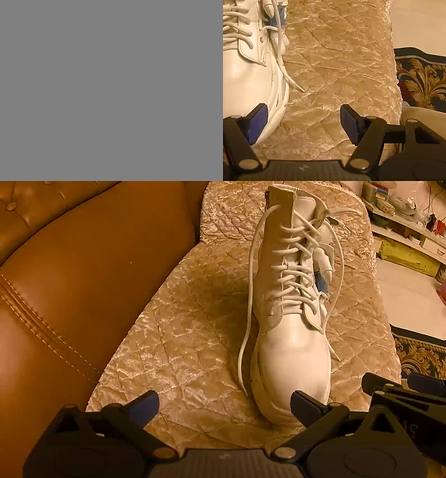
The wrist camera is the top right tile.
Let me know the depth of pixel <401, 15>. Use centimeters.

117.2 cm

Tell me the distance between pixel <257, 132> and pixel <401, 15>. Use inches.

51.4 in

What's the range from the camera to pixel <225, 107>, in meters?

0.203 m

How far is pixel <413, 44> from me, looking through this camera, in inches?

39.2 in

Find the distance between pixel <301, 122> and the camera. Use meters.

0.265 m

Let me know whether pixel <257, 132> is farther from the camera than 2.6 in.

yes

